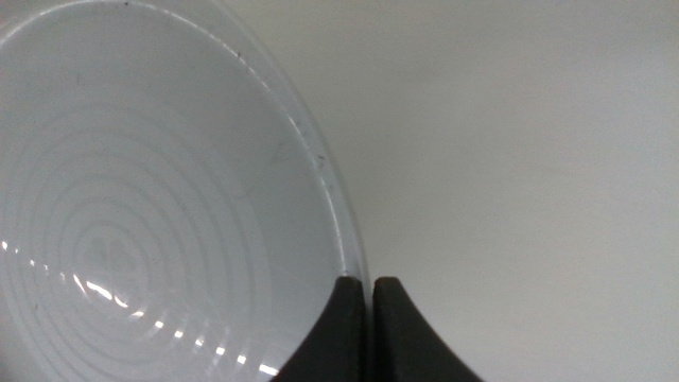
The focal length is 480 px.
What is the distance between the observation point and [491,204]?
7.64 inches

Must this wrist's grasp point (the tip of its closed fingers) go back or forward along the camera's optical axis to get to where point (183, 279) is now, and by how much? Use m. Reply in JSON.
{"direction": "forward", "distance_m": 0.021}

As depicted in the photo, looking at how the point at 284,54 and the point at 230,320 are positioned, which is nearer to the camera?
the point at 230,320

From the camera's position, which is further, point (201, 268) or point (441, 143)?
point (441, 143)

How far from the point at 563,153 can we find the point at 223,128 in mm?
132

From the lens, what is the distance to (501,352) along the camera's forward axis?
197 mm

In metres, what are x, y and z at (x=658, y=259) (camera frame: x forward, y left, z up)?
(0.183, -0.121, -0.026)

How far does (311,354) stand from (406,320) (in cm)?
2.2

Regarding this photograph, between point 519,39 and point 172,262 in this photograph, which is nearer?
point 172,262

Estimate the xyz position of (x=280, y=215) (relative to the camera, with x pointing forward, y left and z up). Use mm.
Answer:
(131, 16, -7)

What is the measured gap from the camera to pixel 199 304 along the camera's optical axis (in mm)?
139

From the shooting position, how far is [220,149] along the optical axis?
131 millimetres

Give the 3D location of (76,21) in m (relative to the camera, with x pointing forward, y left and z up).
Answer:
(0.129, 0.070, 0.045)

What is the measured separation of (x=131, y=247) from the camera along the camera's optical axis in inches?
5.53

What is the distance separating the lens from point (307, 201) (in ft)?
0.424

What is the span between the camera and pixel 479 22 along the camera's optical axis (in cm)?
19.1

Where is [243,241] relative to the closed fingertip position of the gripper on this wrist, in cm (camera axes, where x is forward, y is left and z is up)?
(1.5, 3.3, 1.7)

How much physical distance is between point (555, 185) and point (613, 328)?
6.0cm

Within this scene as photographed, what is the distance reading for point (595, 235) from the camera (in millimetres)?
187

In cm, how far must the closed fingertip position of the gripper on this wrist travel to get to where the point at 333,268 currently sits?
1.8

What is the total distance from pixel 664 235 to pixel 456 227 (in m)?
0.076

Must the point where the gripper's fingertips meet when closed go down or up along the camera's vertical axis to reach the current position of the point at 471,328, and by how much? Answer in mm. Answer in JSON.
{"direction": "down", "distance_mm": 25}

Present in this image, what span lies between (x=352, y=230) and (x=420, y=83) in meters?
0.067

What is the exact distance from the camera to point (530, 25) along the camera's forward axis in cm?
18.8

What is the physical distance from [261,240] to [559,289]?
0.126 m
